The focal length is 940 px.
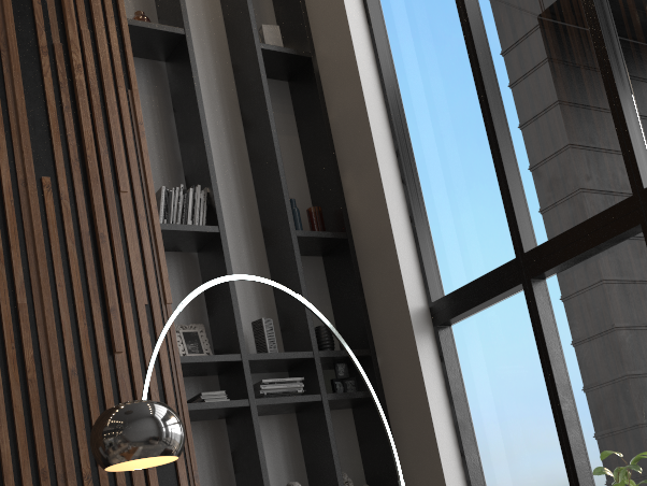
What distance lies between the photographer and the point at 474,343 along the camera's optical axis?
5740 millimetres

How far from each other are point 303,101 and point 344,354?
194cm

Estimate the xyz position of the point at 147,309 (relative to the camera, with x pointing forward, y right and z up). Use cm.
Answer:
(523, -97, -37)

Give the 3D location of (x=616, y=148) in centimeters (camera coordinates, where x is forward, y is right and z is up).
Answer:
(491, 152, 48)

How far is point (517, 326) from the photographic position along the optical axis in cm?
544

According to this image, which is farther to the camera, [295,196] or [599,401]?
[295,196]

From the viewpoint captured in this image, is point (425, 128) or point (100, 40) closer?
point (100, 40)

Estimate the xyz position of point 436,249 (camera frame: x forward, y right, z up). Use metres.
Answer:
(6.08, 0.73, -0.05)

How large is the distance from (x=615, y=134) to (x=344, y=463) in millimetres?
2692

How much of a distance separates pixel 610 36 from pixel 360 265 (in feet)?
7.22

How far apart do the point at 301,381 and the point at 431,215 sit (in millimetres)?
1365

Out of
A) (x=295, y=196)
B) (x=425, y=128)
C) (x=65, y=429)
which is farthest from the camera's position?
(x=295, y=196)

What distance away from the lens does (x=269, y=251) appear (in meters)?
6.37

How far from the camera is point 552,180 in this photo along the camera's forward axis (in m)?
5.27

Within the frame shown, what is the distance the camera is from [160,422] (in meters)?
3.12

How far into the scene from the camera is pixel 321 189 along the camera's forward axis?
6.67 m

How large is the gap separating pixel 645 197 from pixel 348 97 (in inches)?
97.1

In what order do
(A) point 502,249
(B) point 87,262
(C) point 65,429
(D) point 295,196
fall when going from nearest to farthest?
1. (C) point 65,429
2. (B) point 87,262
3. (A) point 502,249
4. (D) point 295,196

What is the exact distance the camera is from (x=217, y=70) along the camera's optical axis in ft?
22.2

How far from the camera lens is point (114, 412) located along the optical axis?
10.3ft

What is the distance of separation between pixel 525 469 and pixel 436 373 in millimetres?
829

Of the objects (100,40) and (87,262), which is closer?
(87,262)

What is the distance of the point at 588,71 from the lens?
5.10 meters
